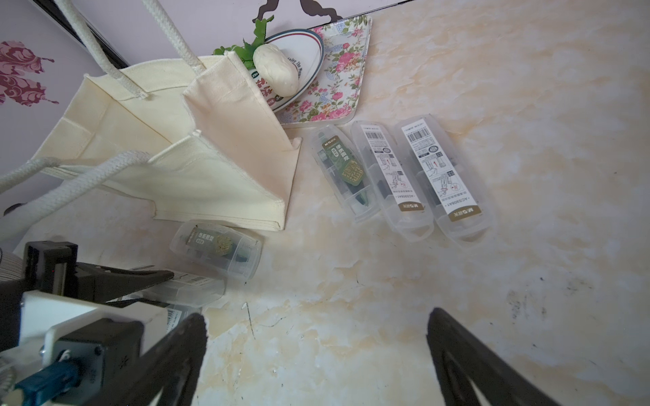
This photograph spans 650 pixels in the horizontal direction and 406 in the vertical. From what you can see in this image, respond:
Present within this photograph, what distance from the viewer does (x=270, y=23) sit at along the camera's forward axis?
496 millimetres

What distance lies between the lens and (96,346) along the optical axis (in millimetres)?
122

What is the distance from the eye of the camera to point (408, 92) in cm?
29.6

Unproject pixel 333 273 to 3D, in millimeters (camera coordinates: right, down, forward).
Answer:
(17, 73, 226)

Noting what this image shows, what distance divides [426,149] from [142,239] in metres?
0.41

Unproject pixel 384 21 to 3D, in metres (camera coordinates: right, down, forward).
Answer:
(0.114, -0.272, 0.381)

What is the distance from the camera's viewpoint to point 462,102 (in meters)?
0.26

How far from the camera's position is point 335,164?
0.26m

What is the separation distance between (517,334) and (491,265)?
0.150ft

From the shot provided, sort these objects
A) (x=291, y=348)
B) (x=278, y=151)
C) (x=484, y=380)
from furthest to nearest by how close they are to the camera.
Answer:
(x=278, y=151)
(x=291, y=348)
(x=484, y=380)

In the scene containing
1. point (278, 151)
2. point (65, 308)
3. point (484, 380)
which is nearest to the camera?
point (484, 380)

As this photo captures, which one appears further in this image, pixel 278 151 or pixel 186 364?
pixel 278 151

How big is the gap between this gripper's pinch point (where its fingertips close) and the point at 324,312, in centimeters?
12.9

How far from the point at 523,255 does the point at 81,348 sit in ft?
0.99

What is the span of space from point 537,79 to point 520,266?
19.7 centimetres

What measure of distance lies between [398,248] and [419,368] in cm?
8.8

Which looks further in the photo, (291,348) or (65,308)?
(291,348)

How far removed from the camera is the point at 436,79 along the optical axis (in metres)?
0.29

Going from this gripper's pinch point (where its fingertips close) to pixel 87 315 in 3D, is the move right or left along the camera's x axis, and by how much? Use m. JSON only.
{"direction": "left", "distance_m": 0.135}

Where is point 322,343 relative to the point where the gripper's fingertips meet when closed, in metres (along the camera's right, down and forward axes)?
(0.004, 0.073, 0.108)

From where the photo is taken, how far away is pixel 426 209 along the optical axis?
203mm

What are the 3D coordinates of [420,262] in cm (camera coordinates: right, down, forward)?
(9.4, 5.6, 20.6)

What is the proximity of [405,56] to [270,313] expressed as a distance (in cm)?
36.0

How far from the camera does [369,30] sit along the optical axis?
1.194 feet

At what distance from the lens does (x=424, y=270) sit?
20.2cm

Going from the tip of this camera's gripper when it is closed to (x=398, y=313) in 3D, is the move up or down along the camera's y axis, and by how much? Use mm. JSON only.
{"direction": "down", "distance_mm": 43}

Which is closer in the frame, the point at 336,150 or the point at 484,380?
the point at 484,380
